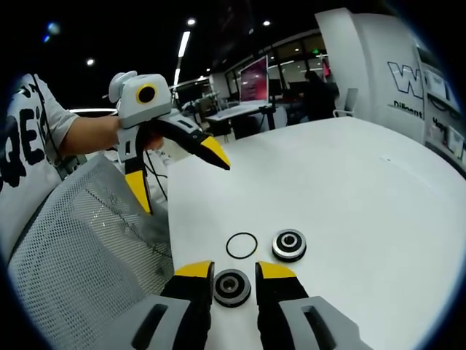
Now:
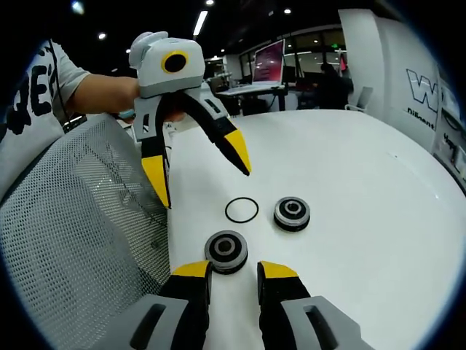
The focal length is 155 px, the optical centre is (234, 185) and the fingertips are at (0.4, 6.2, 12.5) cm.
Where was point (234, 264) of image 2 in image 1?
[238, 300]
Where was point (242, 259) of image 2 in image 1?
[245, 295]
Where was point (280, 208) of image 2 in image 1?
[277, 242]
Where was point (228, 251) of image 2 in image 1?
[233, 289]
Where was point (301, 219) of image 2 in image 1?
[298, 251]
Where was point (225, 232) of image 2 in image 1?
[228, 271]
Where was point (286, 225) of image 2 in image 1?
[284, 258]
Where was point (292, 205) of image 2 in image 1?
[288, 238]
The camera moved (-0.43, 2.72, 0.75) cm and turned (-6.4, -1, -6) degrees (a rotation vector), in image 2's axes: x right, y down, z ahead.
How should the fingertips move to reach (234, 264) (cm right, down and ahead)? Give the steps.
Same point in image 1: (238, 300)
Lens distortion: too large to triangulate
Depth by eye ≈ 12.7 cm
Right of the camera ≈ 0.0 cm
Down from the camera ≈ 7.2 cm
From the fingertips = (right, down, depth) - fingertips = (0.0, 7.2, 12.7) - (0.4, 6.2, 12.5) = (-0.4, 1.0, 0.2) cm
Between the fingers? yes
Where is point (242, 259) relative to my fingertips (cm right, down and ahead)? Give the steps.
Same point in image 1: (245, 295)
Lens distortion: too large to triangulate
Depth by eye ≈ 13.1 cm
Right of the camera ≈ 0.7 cm
Down from the camera ≈ 6.9 cm
From the fingertips = (right, down, depth) - fingertips = (0.7, 6.9, 13.1) - (0.4, 6.2, 12.5) = (0.3, 0.7, 0.6) cm
Between the fingers? maybe
